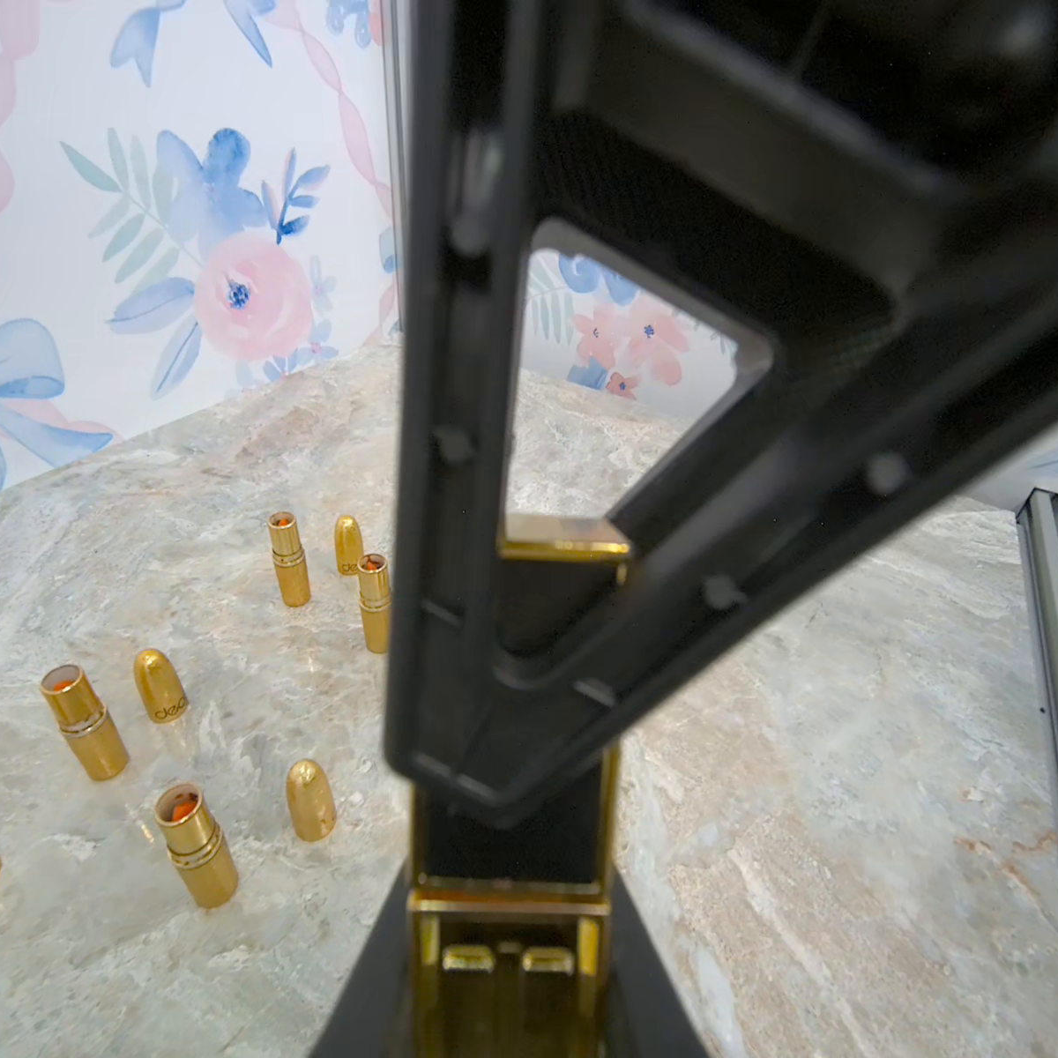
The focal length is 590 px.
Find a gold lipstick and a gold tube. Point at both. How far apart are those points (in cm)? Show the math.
Gold lipstick: at (281, 526), depth ≈ 36.1 cm
Gold tube: at (81, 714), depth ≈ 27.0 cm
Offset in the image plane ≈ 9.9 cm
Depth offset = 36.1 − 27.0 = 9.1 cm
Distance = √(offset in the image plane² + depth offset²) = √(9.9² + 9.1²) = 13.4 cm
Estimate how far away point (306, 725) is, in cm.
32.3
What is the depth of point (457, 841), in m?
0.07
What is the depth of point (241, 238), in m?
0.60
